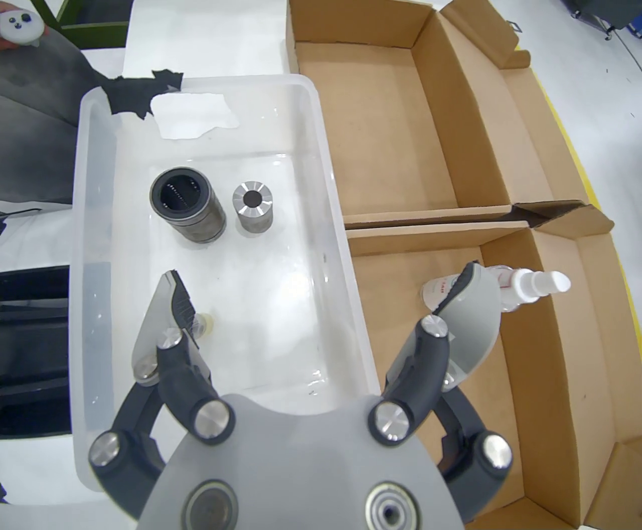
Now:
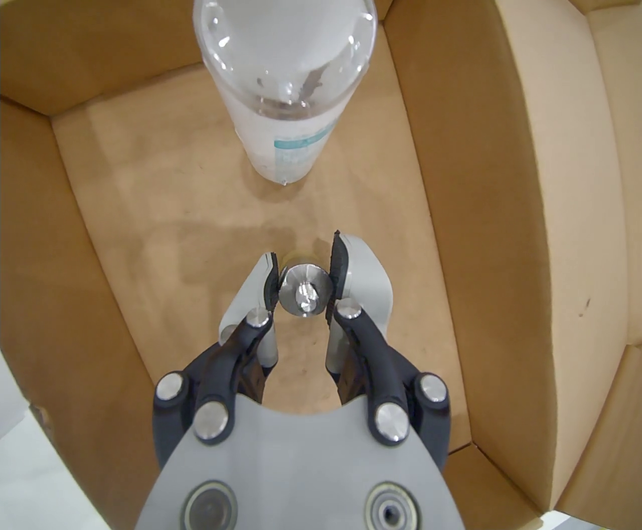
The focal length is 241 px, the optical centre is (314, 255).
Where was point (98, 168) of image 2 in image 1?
hidden
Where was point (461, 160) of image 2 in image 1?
[521, 317]
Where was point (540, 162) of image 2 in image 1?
[558, 326]
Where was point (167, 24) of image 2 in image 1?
[412, 243]
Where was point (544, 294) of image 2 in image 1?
[564, 383]
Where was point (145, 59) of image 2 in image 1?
[391, 249]
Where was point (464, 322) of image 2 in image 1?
[521, 404]
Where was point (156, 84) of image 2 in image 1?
[384, 255]
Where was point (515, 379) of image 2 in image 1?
[553, 435]
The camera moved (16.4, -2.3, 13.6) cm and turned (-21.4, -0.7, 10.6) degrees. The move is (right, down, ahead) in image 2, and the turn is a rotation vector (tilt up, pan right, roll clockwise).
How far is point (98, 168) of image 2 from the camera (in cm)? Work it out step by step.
In image 1: hidden, so can't triangulate
Depth ≈ 13.1 cm
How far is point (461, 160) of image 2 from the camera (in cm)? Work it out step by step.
In image 1: (521, 317)
Lens distortion: too large to triangulate
Depth ≈ 11.9 cm
